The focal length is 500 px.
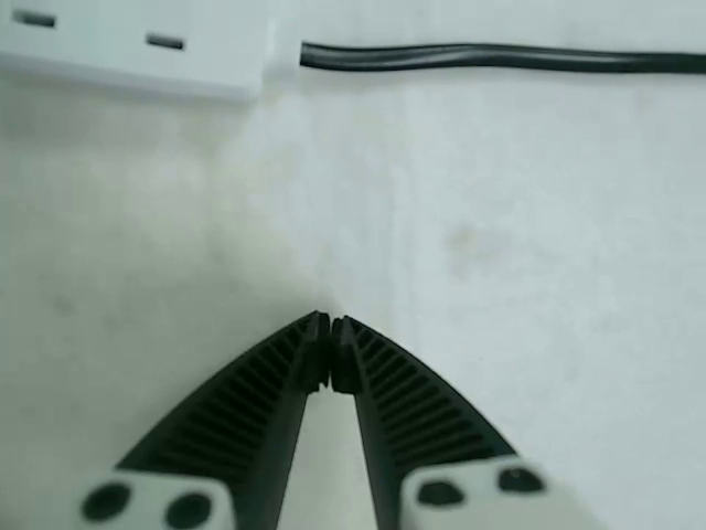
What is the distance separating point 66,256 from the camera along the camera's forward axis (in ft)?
0.460

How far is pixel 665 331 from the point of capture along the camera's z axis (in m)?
0.181

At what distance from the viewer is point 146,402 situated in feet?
0.488

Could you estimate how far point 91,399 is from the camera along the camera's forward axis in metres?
0.146

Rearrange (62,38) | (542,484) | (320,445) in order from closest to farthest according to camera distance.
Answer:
(542,484) → (62,38) → (320,445)

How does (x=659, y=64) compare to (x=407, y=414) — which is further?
(x=659, y=64)

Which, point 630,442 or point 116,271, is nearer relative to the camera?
point 116,271

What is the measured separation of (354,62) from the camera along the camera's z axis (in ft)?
0.473

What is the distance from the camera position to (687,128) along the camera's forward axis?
17.1cm

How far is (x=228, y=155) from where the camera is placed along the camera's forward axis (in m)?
0.144

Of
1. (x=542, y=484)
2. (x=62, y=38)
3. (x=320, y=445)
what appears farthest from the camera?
(x=320, y=445)

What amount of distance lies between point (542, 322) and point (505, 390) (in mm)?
26

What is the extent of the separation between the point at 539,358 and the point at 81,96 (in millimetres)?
163

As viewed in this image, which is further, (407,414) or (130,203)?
(130,203)

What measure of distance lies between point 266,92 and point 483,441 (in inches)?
4.27

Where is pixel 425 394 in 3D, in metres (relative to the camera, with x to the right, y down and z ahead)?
(0.013, 0.026, 0.102)

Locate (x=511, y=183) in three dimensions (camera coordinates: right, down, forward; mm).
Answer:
(49, -27, 162)

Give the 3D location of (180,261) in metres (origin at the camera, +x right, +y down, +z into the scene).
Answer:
(-0.053, -0.001, 0.146)

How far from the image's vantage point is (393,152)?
153mm

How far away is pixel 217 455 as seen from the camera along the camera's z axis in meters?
0.087

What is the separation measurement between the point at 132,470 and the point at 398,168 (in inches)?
4.26

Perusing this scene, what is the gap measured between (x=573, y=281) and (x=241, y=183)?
4.51 inches

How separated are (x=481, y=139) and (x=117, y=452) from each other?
0.146 metres
